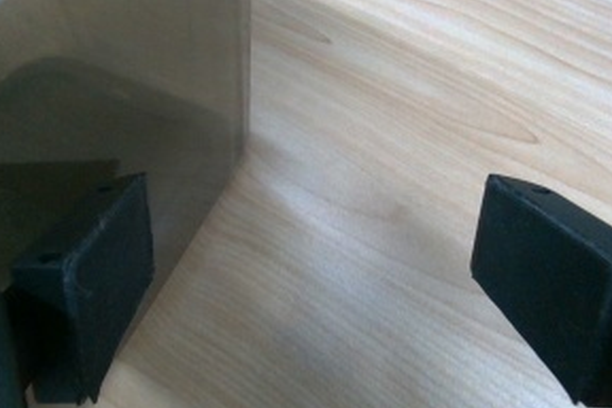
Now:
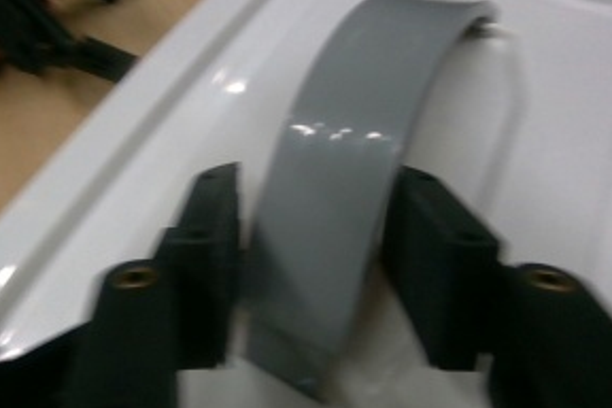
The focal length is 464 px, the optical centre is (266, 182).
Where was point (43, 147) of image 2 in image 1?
out of view
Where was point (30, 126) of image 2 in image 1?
out of view
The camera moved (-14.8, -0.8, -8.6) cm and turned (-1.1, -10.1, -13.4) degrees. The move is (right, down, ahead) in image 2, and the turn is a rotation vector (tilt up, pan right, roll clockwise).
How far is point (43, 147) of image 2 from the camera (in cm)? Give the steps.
In image 1: out of view, so can't triangulate
Depth ≈ 30.3 cm
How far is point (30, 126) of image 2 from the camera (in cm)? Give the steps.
In image 1: out of view, so can't triangulate
Depth ≈ 31.3 cm
